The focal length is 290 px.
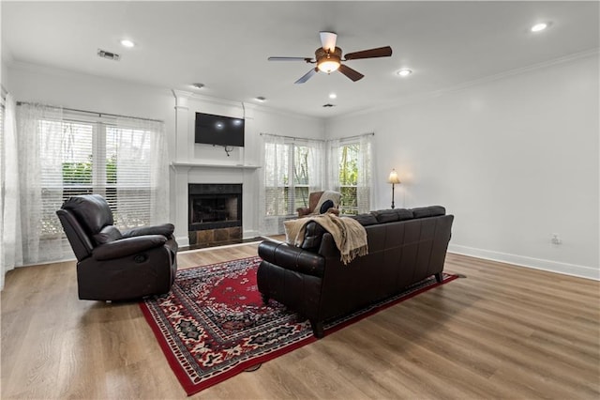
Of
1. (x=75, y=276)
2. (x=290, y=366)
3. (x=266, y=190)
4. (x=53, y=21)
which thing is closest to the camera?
(x=290, y=366)

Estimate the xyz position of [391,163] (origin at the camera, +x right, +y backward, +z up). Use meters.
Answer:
(1.87, -5.97, 0.74)

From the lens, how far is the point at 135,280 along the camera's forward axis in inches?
110

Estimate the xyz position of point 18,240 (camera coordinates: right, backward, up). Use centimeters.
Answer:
(-381, -395, -55)

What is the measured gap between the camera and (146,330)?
92.0 inches

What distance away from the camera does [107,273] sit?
107 inches

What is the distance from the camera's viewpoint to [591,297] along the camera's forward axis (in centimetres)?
306

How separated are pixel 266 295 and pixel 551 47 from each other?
14.4 feet

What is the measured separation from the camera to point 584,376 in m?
1.81

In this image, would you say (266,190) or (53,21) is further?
(266,190)

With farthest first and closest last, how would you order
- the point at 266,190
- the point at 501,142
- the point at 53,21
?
the point at 266,190 > the point at 501,142 > the point at 53,21

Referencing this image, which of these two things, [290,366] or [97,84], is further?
[97,84]

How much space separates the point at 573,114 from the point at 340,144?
4133 millimetres

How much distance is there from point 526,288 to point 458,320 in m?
1.42

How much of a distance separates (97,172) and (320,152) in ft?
15.3

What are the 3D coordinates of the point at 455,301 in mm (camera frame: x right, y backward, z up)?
(1558, -2932, -1021)

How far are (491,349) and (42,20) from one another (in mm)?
4989

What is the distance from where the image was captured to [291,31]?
3.16 metres

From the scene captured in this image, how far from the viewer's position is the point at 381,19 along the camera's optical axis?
292cm

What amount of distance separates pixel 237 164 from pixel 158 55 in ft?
8.29

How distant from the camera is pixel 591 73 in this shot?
12.0 feet

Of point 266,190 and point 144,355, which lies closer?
point 144,355

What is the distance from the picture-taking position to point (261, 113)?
6.35 meters
